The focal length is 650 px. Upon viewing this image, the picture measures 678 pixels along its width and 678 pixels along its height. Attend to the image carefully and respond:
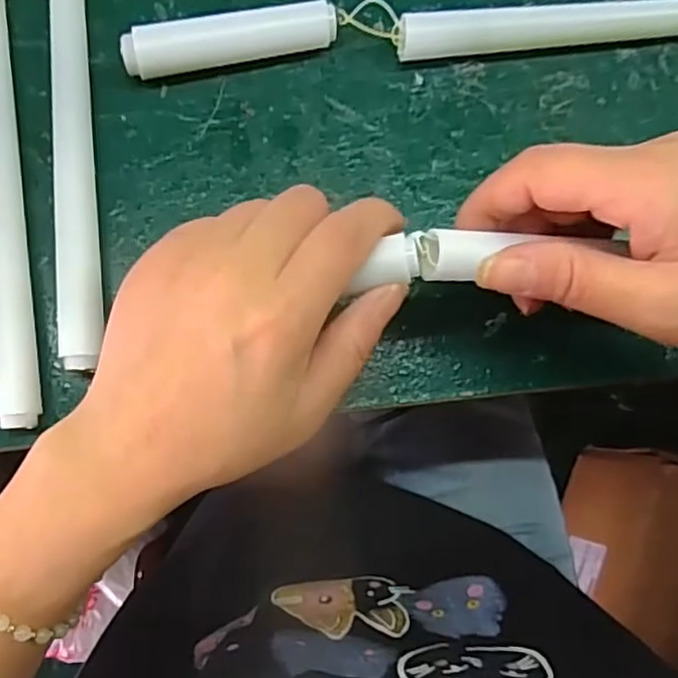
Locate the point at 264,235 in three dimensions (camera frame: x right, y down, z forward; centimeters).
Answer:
(-2.6, -3.2, 21.5)

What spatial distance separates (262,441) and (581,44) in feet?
0.724

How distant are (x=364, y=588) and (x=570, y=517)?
0.685 m

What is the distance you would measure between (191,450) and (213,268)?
0.193ft

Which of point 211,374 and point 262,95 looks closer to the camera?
point 211,374

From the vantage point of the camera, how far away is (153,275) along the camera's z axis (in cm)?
21.3

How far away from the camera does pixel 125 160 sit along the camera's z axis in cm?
29.0

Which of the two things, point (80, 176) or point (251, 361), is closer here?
point (251, 361)

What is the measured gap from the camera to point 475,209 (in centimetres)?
23.6

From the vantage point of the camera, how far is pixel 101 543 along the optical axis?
20.8 cm

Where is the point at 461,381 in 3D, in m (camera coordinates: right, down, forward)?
(0.050, 0.021, 0.290)

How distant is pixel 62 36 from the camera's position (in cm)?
28.5

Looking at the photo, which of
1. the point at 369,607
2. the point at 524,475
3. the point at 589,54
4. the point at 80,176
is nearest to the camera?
the point at 80,176

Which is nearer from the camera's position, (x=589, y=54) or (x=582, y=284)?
(x=582, y=284)

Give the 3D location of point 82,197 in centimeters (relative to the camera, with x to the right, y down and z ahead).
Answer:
(-11.1, -5.9, 27.6)

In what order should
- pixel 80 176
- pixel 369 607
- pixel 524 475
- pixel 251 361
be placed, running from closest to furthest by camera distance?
pixel 251 361, pixel 80 176, pixel 369 607, pixel 524 475

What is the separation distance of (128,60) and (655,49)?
0.719 ft

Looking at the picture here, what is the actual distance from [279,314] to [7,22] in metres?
0.200

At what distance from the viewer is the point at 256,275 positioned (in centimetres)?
20.6

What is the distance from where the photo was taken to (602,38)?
1.021 ft

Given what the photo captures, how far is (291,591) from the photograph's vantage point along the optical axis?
40.6 centimetres

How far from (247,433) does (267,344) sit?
3.2cm

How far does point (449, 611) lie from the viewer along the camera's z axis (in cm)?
39.9
